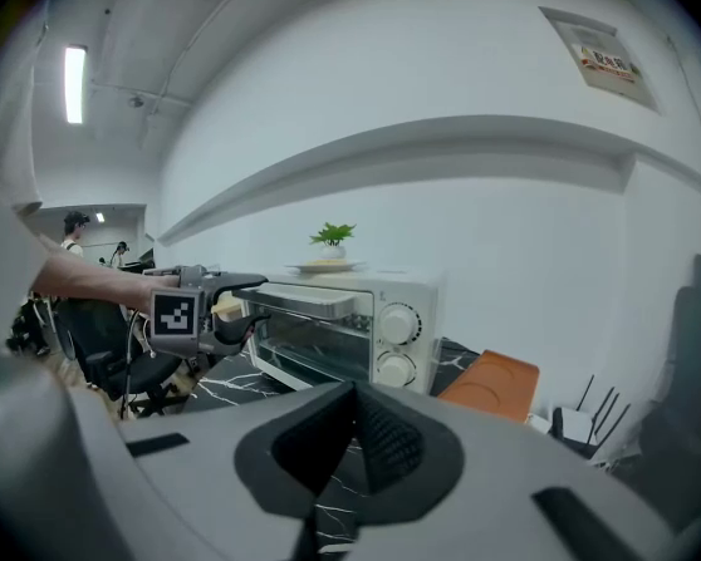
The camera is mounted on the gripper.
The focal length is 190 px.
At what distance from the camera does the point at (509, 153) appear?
0.506 m

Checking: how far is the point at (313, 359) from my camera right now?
0.332 m

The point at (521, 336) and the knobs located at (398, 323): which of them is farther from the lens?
the point at (521, 336)

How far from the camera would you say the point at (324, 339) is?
0.299 m

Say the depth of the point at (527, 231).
0.524 m

